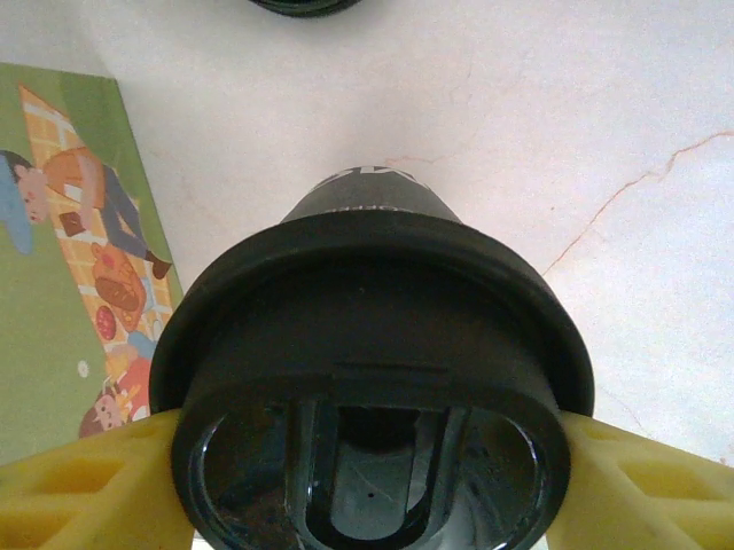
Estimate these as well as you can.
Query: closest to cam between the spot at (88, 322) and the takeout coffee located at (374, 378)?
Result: takeout coffee located at (374, 378)
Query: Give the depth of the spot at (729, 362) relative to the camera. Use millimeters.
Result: 253
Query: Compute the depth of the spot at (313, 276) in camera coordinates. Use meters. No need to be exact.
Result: 0.07
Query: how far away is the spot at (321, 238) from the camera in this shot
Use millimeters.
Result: 72
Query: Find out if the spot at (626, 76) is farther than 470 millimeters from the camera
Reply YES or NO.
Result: NO
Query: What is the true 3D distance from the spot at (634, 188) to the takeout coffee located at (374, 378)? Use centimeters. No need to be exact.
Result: 22
